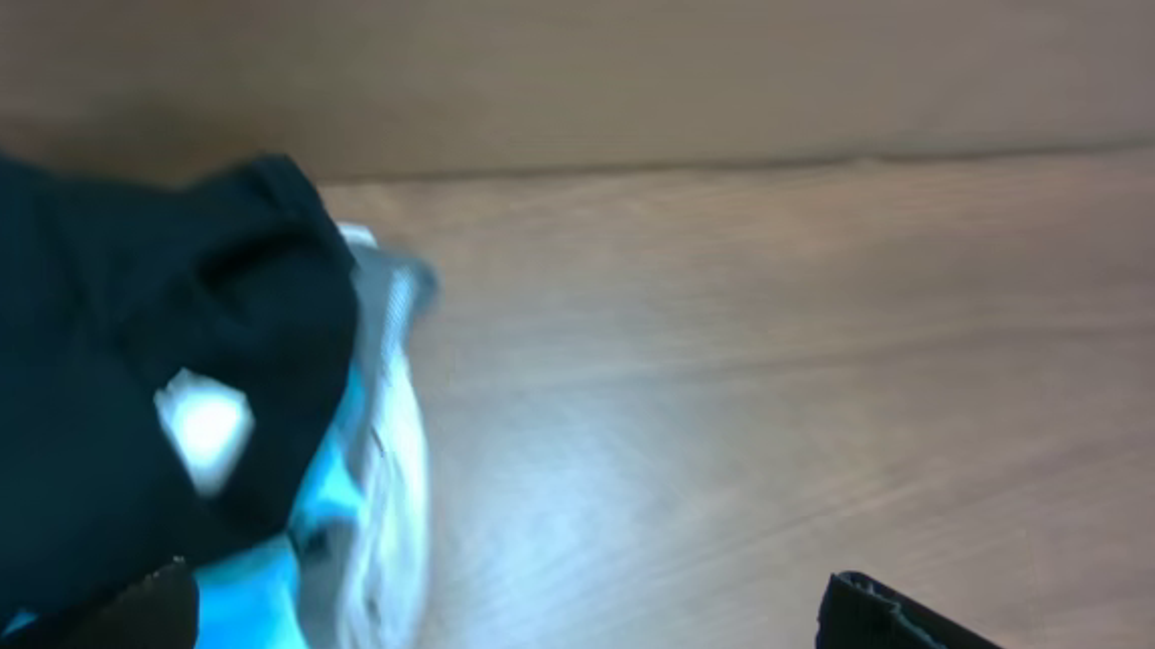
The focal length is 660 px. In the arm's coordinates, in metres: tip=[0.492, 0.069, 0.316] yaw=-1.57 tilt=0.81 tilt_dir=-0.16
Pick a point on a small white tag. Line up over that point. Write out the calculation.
Small white tag: pixel (208, 420)
Where the gripper would land: (421, 592)
Offset right in the image ≈ -0.082 m
Offset up in the image ≈ 0.054 m
Image right, in the arm's axes = (cos(yaw), sin(yaw)) = (cos(-1.57), sin(-1.57)) = (0.001, -1.000)
Image up, in the arm's axes = (-sin(yaw), cos(yaw)) = (1.000, 0.001)
Move = offset right × image right + offset up × image up = -0.082 × (0.001, -1.000) + 0.054 × (1.000, 0.001) = (0.054, 0.082) m
Goal = tip + move = (0.492, 0.069) + (0.054, 0.082) = (0.546, 0.151) m
Distance to move = √(0.054² + 0.082²) = 0.098 m
Lined up to begin with (within 0.02 m)? 0.098 ≥ 0.02, so no
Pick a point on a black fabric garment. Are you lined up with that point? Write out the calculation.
Black fabric garment: pixel (59, 289)
Where the gripper would land: (421, 592)
Offset right in the image ≈ -0.124 m
Offset up in the image ≈ 0.086 m
Image right, in the arm's axes = (cos(yaw), sin(yaw)) = (cos(-1.57), sin(-1.57)) = (0.001, -1.000)
Image up, in the arm's axes = (-sin(yaw), cos(yaw)) = (1.000, 0.001)
Move = offset right × image right + offset up × image up = -0.124 × (0.001, -1.000) + 0.086 × (1.000, 0.001) = (0.086, 0.124) m
Goal = tip + move = (0.492, 0.069) + (0.086, 0.124) = (0.578, 0.193) m
Distance to move = √(0.086² + 0.124²) = 0.151 m
Lined up (within 0.02 m)? 0.151 ≥ 0.02, so no
